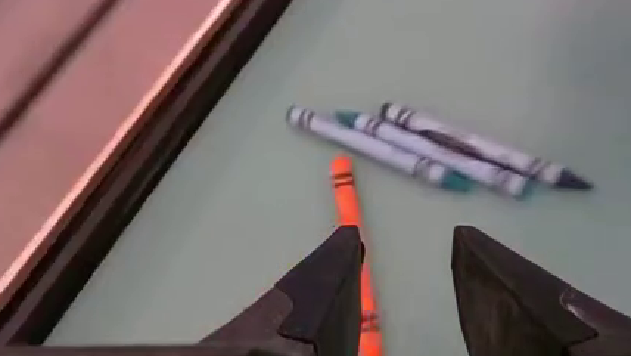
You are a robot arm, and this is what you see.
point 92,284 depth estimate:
217mm
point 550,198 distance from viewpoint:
182mm
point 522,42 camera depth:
215mm
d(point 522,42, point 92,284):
223mm
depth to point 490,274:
79mm
